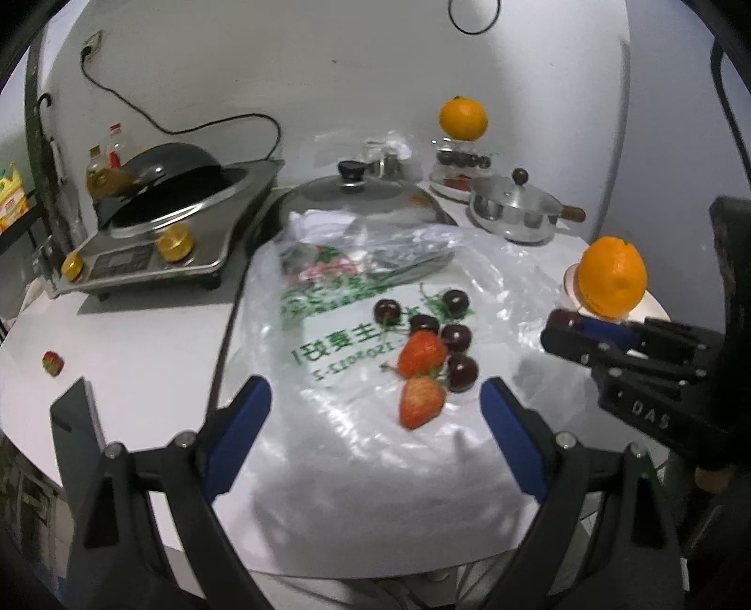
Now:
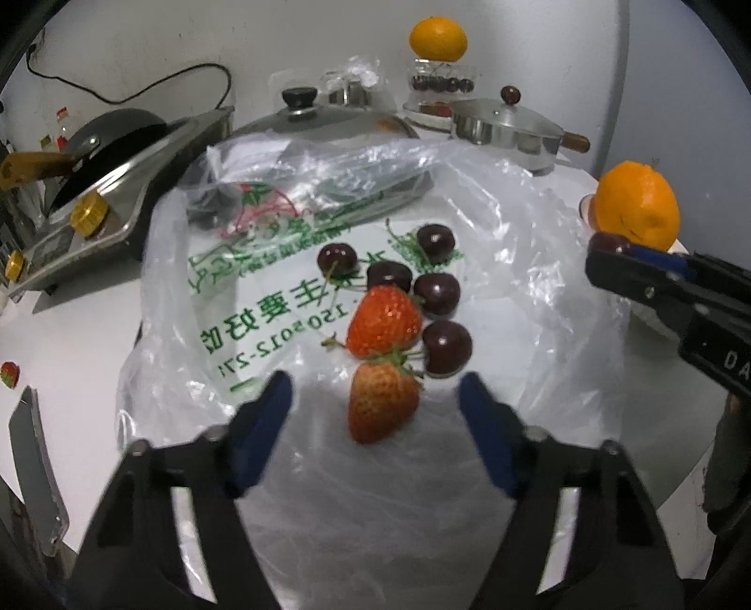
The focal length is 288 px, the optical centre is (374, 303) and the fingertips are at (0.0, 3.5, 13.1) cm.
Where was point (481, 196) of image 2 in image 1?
[489, 269]
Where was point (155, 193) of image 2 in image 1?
[235, 237]
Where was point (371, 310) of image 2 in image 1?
[416, 346]
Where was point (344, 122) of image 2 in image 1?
[388, 199]
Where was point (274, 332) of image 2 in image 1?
[342, 357]
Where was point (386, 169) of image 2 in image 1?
[424, 247]
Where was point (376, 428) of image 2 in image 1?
[418, 419]
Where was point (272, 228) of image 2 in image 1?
[337, 282]
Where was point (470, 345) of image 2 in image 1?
[477, 371]
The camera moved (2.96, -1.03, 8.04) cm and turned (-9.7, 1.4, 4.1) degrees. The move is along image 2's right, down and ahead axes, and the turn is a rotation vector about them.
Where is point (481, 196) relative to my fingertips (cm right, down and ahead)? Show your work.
Match in image 1: (489, 269)
Lens distortion: too large to triangulate
Depth by eye ≈ 19.1 cm
Right of the camera ≈ 7.9 cm
Down from the camera ≈ -7.8 cm
From the fingertips = (right, down, depth) − fingertips = (7.9, -7.8, 19.1) − (0.0, 3.5, 13.1) = (7.9, -11.3, 6.0) cm
Would closing now pinch that exact spot? no
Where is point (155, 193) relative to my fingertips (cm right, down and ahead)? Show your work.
Match in image 1: (235, 237)
Lens distortion: too large to triangulate
Depth by eye ≈ 19.3 cm
Right of the camera ≈ -20.1 cm
Down from the camera ≈ -10.1 cm
From the fingertips = (right, down, depth) − fingertips = (-20.1, -10.1, 19.3) − (0.0, 3.5, 13.1) = (-20.1, -13.6, 6.2) cm
Would closing now pinch that exact spot? no
